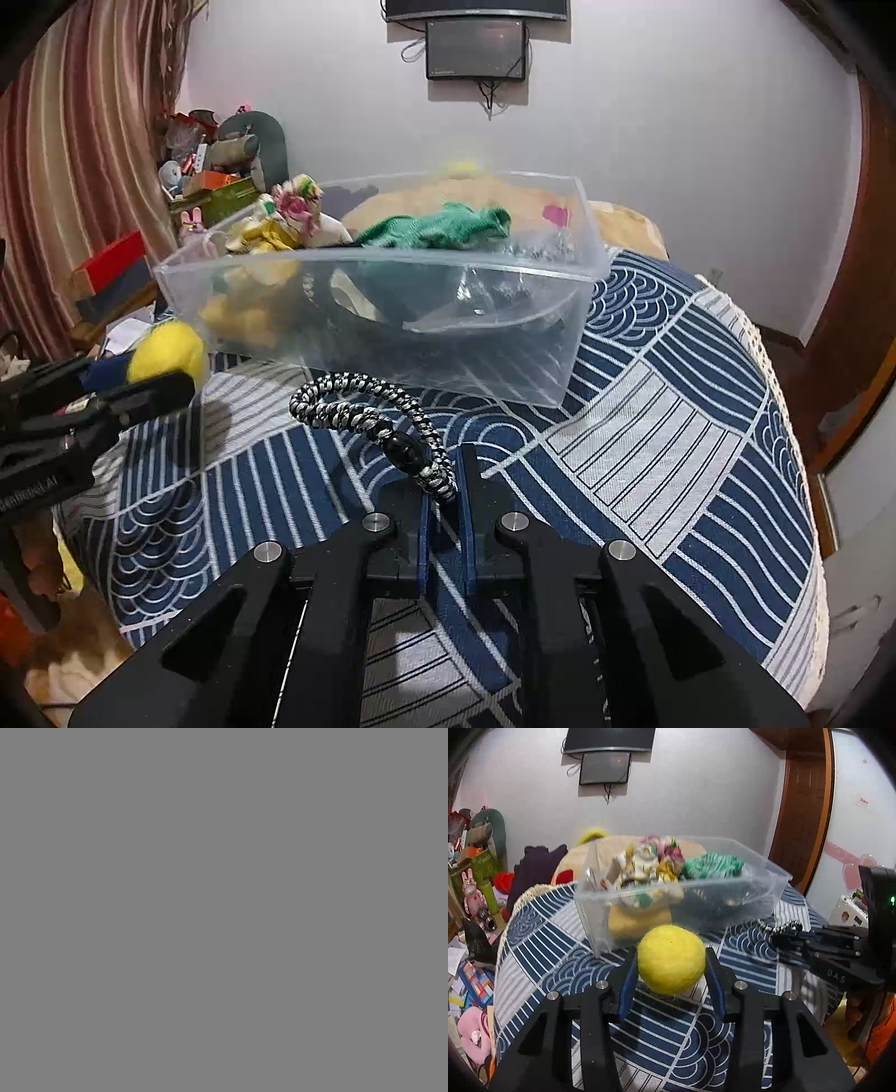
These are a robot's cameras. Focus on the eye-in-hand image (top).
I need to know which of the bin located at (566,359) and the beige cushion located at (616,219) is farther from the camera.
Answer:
The beige cushion, it's more distant.
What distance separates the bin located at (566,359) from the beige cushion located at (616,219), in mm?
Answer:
Just about 711mm.
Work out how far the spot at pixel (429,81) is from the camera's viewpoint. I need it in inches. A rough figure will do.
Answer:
The depth is 42in.
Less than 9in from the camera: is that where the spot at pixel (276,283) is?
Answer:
Yes
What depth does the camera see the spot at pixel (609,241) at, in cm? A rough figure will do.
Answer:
The depth is 61cm.
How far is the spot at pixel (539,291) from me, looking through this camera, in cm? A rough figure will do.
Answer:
Close to 11cm.
